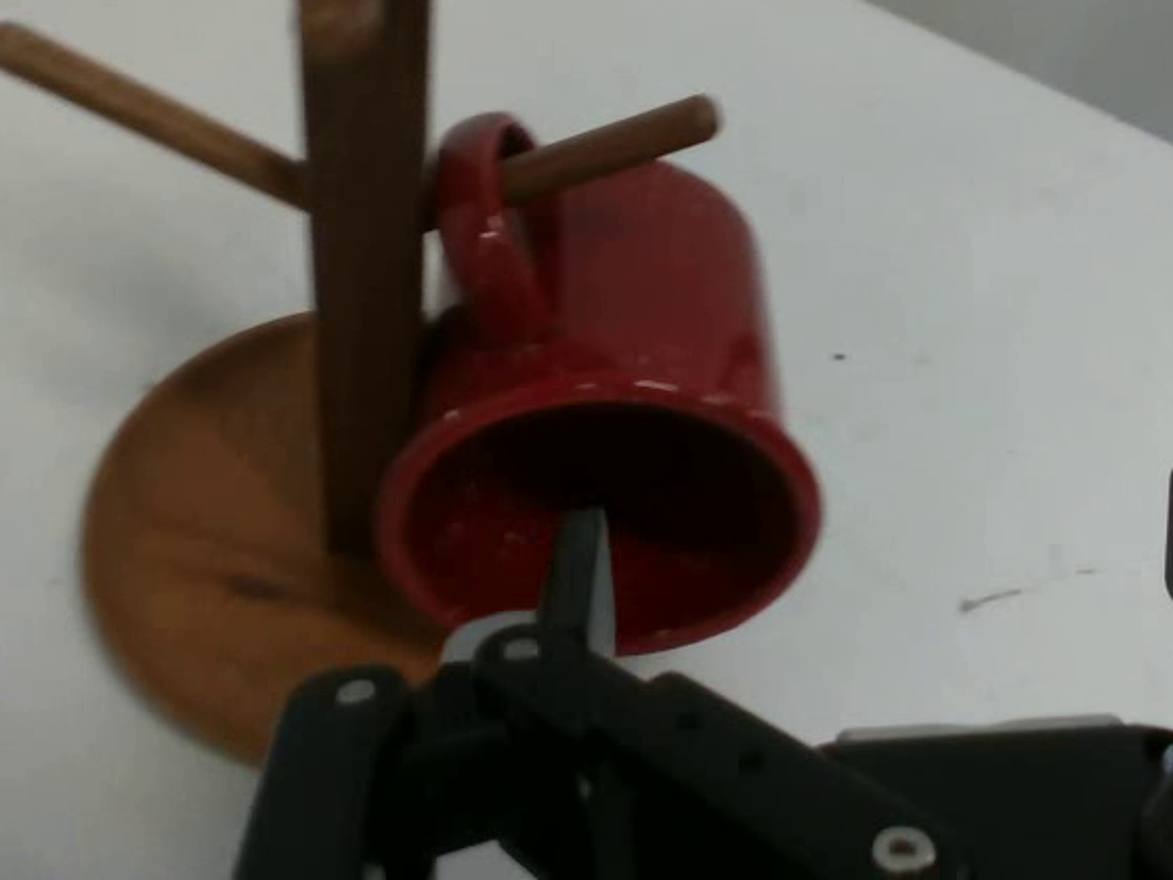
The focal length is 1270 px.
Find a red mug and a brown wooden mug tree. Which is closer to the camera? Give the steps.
Red mug: pixel (603, 360), depth: about 25.3 cm
Brown wooden mug tree: pixel (236, 584), depth: about 33.5 cm
Compare the depths: 25.3 < 33.5
Closer: red mug
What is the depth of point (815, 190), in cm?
49.4
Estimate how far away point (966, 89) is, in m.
0.55
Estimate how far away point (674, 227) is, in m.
0.29
